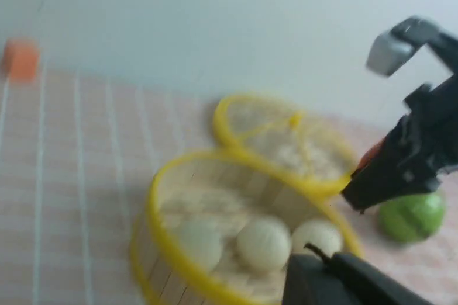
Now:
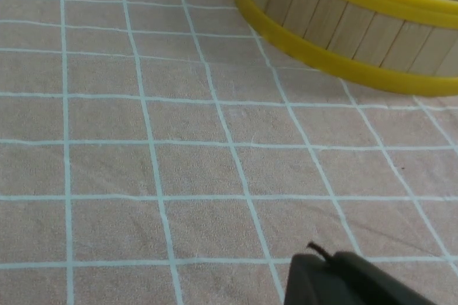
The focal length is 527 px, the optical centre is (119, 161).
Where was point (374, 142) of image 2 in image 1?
out of view
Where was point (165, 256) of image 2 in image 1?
out of view
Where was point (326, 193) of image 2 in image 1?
out of view
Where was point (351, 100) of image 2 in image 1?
out of view
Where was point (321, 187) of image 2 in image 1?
out of view
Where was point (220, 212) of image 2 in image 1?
out of view
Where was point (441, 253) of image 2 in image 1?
out of view
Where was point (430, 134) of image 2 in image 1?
out of view
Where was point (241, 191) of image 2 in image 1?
out of view
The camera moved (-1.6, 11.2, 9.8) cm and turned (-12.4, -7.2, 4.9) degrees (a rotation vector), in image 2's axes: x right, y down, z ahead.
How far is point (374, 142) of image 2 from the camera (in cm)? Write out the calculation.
Match in image 1: out of view, so can't triangulate
Depth by eye ≈ 33.9 cm
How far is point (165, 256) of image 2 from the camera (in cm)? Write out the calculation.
Match in image 1: out of view, so can't triangulate
Depth by eye ≈ 25.5 cm
